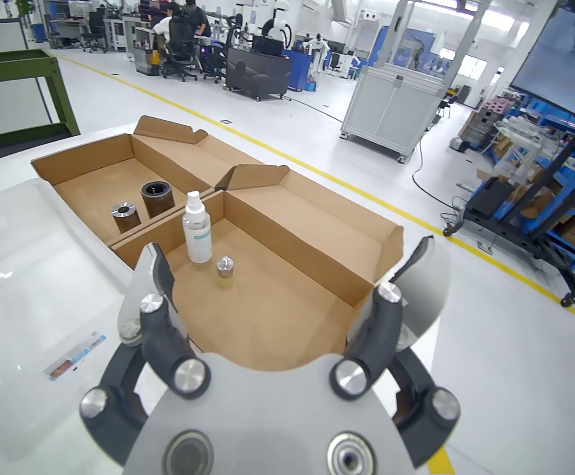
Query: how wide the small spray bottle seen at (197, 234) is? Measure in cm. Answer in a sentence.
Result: The physical width of the small spray bottle seen at (197, 234) comes out to 3.9 centimetres.
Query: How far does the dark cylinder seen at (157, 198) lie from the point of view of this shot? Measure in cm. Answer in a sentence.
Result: In camera coordinates, the dark cylinder seen at (157, 198) has a depth of 37.7 centimetres.
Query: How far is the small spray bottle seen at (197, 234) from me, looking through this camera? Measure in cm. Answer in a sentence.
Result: Along the camera's viewing axis, the small spray bottle seen at (197, 234) is 32.2 centimetres out.
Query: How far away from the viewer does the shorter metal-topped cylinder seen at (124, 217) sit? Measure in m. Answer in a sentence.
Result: The shorter metal-topped cylinder seen at (124, 217) sits 0.358 metres from the camera.
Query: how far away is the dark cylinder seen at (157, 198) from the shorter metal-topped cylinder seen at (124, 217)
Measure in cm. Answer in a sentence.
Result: A straight line from the shorter metal-topped cylinder seen at (124, 217) to the dark cylinder seen at (157, 198) would be 6.1 centimetres long.
